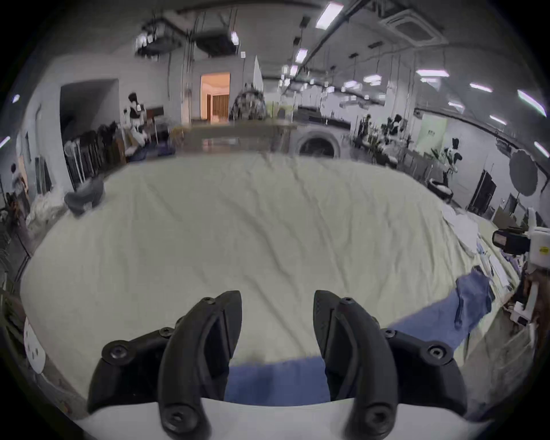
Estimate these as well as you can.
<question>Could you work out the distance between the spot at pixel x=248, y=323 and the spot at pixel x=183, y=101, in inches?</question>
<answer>259.4</answer>
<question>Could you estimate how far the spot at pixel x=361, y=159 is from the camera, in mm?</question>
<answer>4317</answer>
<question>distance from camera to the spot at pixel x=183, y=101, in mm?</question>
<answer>4092</answer>
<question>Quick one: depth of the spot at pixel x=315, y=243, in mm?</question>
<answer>339</answer>
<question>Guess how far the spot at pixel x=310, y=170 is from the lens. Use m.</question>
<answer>0.700</answer>
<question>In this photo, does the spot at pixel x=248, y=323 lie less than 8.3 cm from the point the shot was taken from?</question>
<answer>no</answer>
